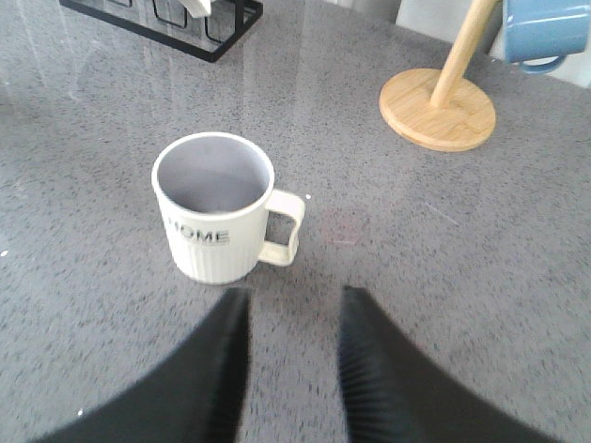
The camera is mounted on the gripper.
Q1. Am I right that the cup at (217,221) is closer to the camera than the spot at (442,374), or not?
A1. No.

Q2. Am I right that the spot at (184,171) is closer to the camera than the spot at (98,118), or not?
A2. Yes.

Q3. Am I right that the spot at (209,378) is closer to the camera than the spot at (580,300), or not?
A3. Yes.

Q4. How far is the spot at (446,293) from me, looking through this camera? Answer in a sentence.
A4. The range from the camera to the spot at (446,293) is 39.3 cm.

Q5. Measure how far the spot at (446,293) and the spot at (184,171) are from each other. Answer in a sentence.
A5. A straight line from the spot at (446,293) to the spot at (184,171) would be 23.7 cm long.

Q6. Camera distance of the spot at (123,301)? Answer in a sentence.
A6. The distance from the camera to the spot at (123,301) is 35.5 cm.

